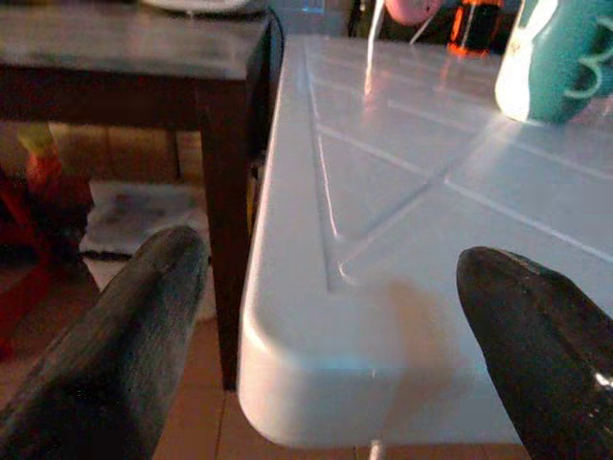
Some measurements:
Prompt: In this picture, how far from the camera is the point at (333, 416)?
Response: 10.6 centimeters

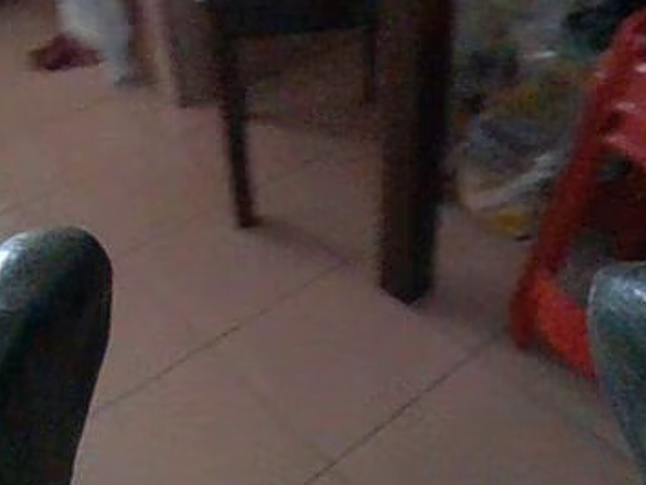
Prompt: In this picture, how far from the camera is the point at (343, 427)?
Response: 96.5 centimeters

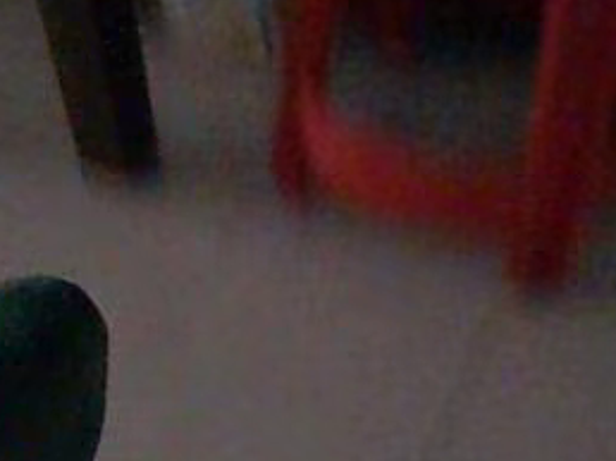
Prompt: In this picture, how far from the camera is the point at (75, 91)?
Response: 95.1 centimeters

